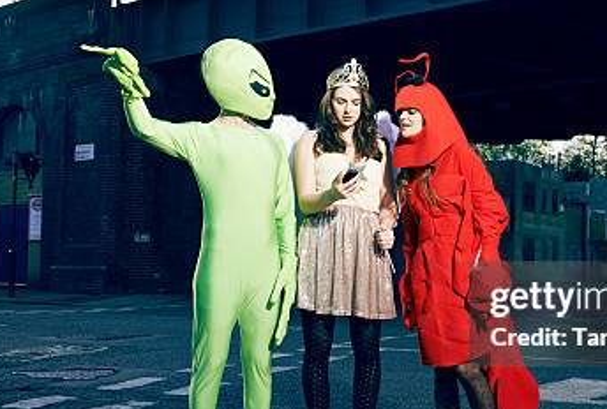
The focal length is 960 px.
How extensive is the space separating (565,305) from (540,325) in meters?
5.11

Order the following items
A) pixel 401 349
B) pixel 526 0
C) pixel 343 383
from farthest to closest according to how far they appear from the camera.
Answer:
pixel 526 0
pixel 401 349
pixel 343 383

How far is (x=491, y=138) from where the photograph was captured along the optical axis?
1388 inches

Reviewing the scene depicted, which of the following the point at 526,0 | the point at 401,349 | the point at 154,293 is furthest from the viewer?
the point at 154,293

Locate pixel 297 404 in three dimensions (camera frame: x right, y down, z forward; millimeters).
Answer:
(-46, 1599, 7712)

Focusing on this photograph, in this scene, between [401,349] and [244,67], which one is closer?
[244,67]

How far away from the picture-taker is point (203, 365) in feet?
14.5

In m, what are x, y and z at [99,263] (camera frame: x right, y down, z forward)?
(-5.68, 1.65, 27.38)

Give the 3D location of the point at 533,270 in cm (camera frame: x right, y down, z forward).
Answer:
(1120, 323, 4611)

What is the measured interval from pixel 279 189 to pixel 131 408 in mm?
3704

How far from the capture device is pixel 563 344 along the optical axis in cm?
1381

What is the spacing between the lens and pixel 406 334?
1550cm

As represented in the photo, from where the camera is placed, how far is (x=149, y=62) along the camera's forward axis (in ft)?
87.6

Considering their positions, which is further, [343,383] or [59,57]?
[59,57]

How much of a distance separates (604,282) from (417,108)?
2807cm

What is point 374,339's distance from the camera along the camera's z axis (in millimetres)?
4750

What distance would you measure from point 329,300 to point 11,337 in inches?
423

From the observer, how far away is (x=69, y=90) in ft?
96.0

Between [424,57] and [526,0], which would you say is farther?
[526,0]

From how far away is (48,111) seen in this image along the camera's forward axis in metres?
29.9

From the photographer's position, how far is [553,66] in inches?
931

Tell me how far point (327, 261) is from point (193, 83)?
23.8 m

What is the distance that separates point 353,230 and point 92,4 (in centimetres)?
2498
